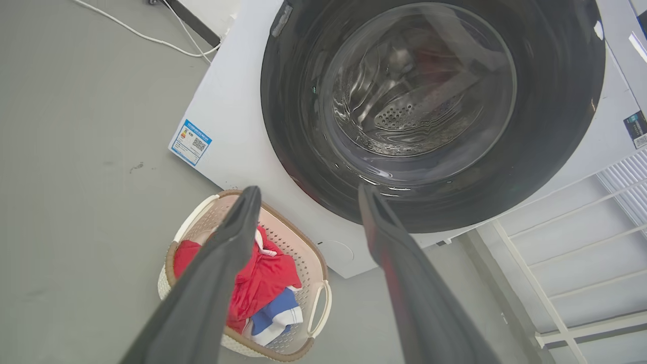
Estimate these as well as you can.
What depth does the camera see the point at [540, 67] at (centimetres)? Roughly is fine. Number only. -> 32
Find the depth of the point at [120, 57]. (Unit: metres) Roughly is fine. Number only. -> 0.69
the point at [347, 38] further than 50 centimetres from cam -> No
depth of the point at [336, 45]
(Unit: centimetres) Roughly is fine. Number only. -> 38
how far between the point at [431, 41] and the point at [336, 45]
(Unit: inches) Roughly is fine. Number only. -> 6
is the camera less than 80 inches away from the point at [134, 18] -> Yes
